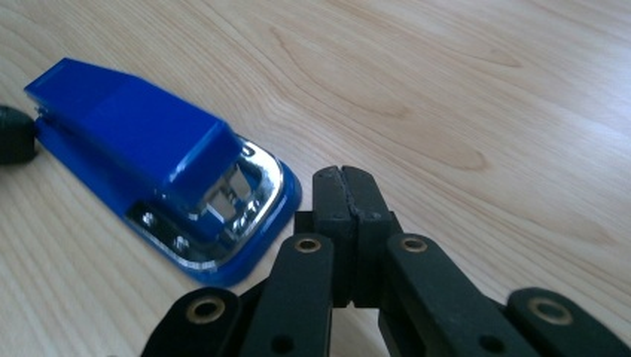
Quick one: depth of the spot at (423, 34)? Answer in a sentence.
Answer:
The estimated depth of the spot at (423, 34) from the camera is 18.4 centimetres.
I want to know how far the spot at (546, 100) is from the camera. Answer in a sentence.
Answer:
The distance from the camera to the spot at (546, 100) is 15.7 centimetres.
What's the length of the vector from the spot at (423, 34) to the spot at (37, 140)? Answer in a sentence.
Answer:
From the spot at (423, 34) to the spot at (37, 140) it is 21.6 centimetres.
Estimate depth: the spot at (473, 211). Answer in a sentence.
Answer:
The spot at (473, 211) appears at a camera distance of 13.3 centimetres.
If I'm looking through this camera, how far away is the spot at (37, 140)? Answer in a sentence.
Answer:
Along the camera's viewing axis, the spot at (37, 140) is 16.7 centimetres out.
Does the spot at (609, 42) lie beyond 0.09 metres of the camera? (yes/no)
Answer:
yes
